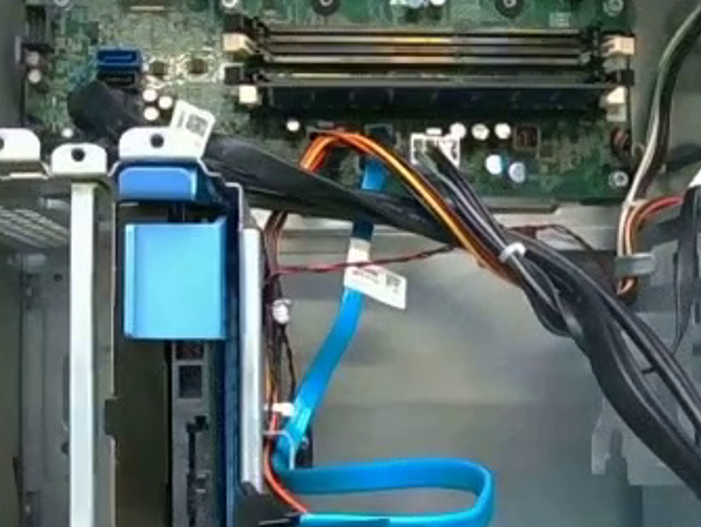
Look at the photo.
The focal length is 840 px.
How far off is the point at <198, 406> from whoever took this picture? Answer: 190 mm
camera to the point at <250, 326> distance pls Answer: 198 mm
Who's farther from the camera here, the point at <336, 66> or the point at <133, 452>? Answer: the point at <336, 66>
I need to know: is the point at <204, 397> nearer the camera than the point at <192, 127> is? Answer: yes
